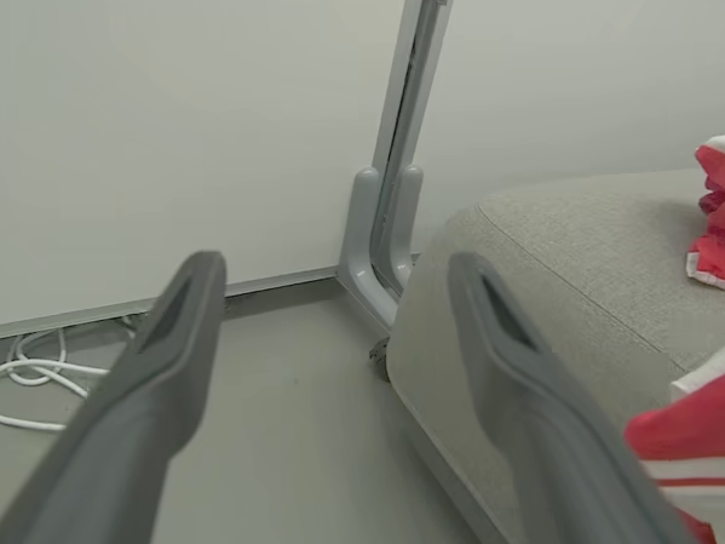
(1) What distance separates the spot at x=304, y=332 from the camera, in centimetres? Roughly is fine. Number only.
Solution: 89
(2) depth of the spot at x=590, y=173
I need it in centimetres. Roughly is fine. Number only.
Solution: 108
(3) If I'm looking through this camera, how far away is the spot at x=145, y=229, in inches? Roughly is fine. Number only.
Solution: 28
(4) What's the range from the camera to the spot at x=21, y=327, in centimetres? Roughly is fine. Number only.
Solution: 70
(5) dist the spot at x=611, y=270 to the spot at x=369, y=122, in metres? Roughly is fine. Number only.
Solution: 0.42
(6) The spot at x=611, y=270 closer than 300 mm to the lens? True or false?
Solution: False.
